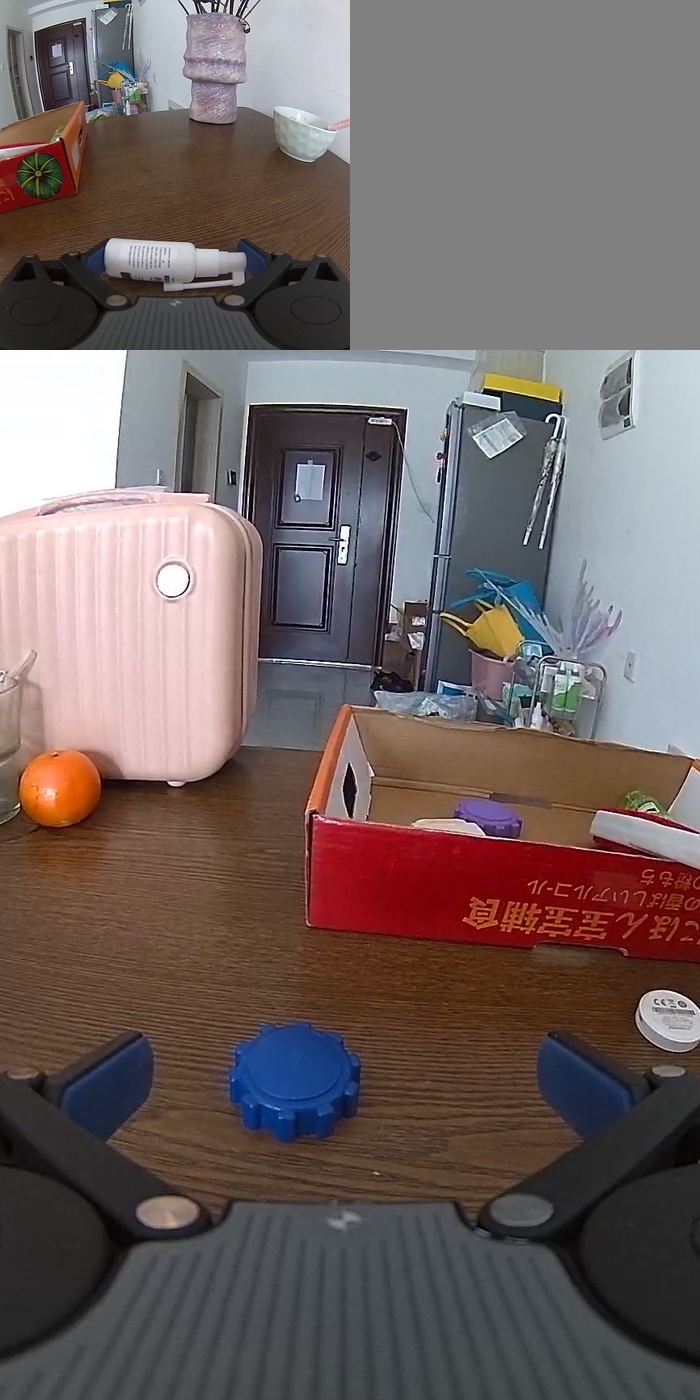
Question: What is the depth value of the white spray bottle at (161, 262)?
Answer: roughly 106 mm

Question: camera to the purple vase at (215, 67) distance pls
Answer: roughly 338 mm

Question: Report the depth value at the surface at (307, 245).
Answer: roughly 147 mm

